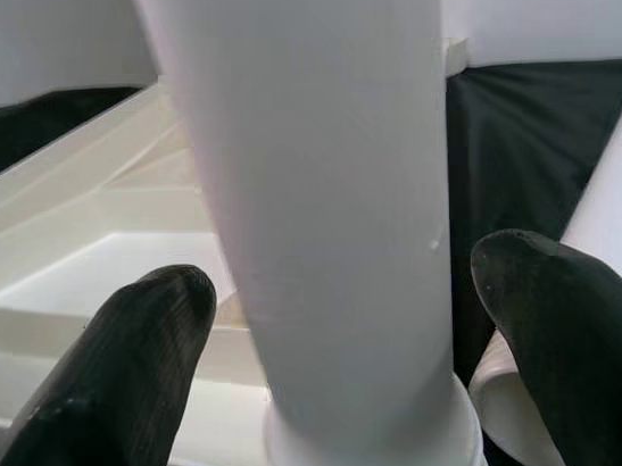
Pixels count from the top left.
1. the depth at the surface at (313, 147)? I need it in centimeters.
About 6.8 centimeters
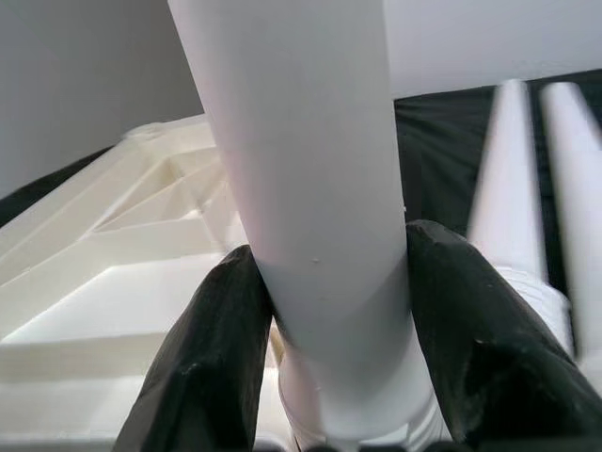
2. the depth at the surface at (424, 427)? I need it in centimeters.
About 9.6 centimeters
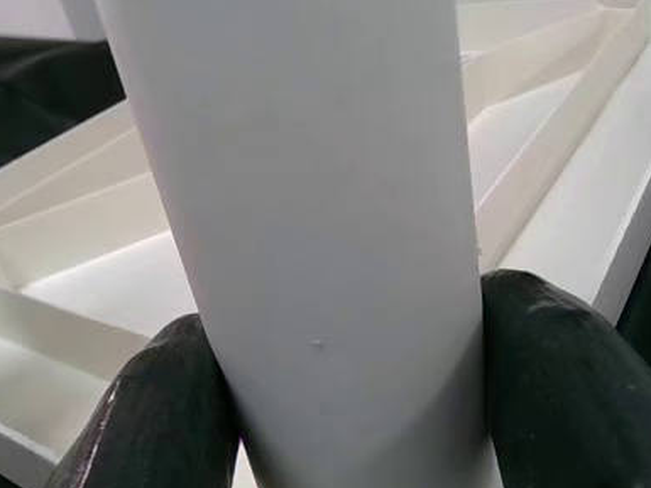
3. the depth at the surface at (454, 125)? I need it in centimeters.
About 7.6 centimeters
